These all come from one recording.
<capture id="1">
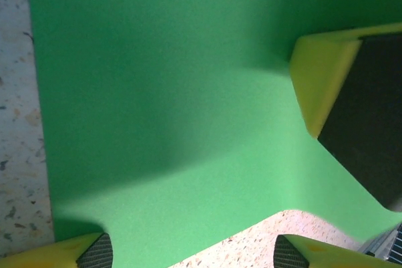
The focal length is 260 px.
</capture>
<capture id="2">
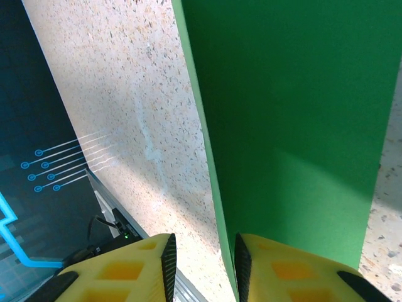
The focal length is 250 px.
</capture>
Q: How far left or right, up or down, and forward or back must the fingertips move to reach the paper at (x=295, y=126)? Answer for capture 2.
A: 3.7 centimeters right, 3.7 centimeters up, 2.8 centimeters forward.
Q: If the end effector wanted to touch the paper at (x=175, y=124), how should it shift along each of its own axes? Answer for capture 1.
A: 0.6 centimeters left, 3.8 centimeters up, 2.2 centimeters forward.
